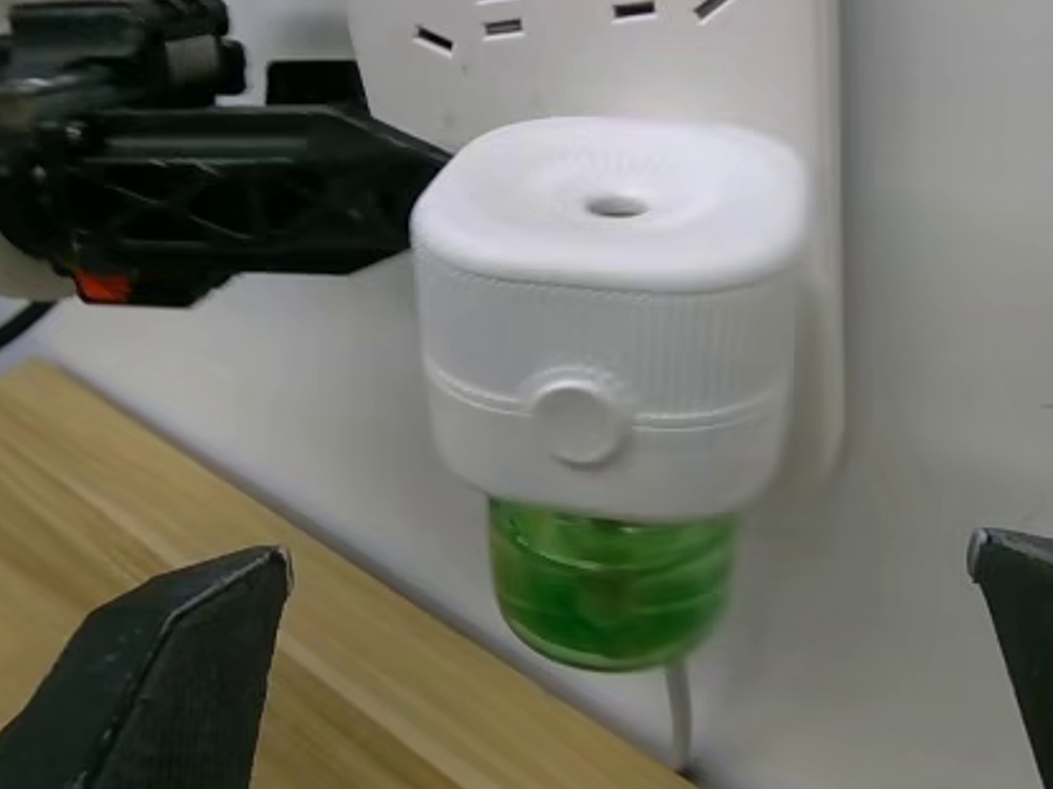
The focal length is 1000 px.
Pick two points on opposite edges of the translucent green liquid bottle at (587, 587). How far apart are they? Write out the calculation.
True size ≈ 4.2 cm
Edges: (492, 580), (725, 598)
Apparent size = √((725 - 492)² + (598 - 580)²) = 234 px
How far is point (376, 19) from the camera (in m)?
0.188
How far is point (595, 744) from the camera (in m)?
0.388
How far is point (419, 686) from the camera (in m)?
0.416
